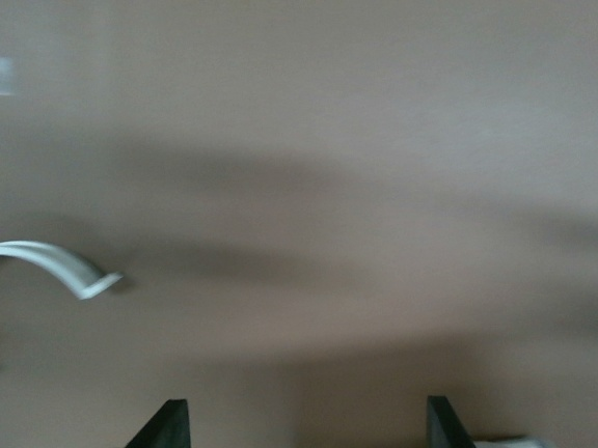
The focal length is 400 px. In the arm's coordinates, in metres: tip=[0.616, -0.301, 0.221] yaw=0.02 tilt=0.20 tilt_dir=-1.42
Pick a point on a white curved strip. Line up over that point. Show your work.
White curved strip: pixel (84, 279)
Spot straight below the gripper: (317, 249)
Offset right in the picture ~ -0.217 m
Offset up in the picture ~ -0.018 m
Picture right, in the arm's axes = (cos(yaw), sin(yaw)) = (cos(0.02), sin(0.02)) = (1.000, 0.020)
Picture up, in the arm's axes = (-sin(yaw), cos(yaw)) = (-0.020, 1.000)
Move = offset right * picture right + offset up * picture up = -0.217 * (1.000, 0.020) + (-0.018) * (-0.020, 1.000) = (-0.217, -0.022) m
New position = tip + move = (0.616, -0.301) + (-0.217, -0.022) = (0.399, -0.323) m
Distance to move = sqrt((-0.217)**2 + (-0.022)**2) = 0.218 m
Lined up to begin with (within 0.02 m)? 0.218 >= 0.02, so no
